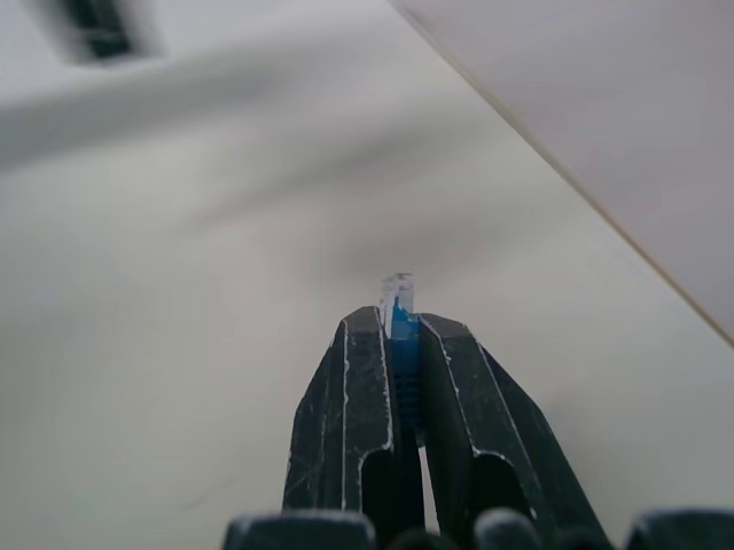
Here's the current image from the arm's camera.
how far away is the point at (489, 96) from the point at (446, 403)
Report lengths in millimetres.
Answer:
My estimate is 258 millimetres.
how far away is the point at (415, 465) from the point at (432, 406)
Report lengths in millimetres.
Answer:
My estimate is 12 millimetres.
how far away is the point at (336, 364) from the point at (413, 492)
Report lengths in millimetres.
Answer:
My estimate is 23 millimetres.
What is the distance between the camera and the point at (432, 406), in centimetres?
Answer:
It's about 7.4 centimetres away.
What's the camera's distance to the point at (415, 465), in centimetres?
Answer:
Maybe 7.8 centimetres.
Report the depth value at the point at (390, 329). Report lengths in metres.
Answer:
0.086 metres from the camera.
